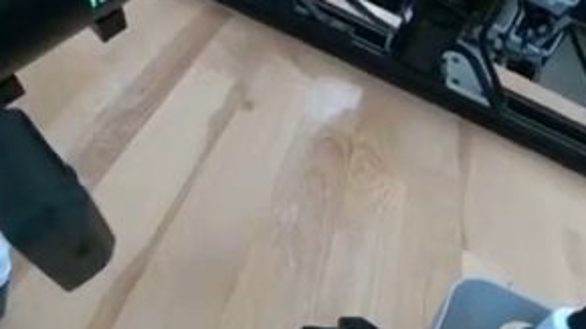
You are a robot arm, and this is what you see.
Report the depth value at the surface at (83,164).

Seen from the camera, the surface at (83,164) lies at a depth of 14.8 inches.

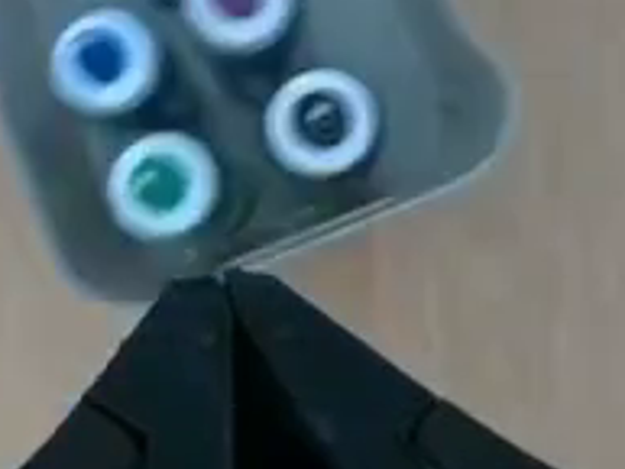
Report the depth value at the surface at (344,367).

Seen from the camera, the surface at (344,367) lies at a depth of 3.3 inches.

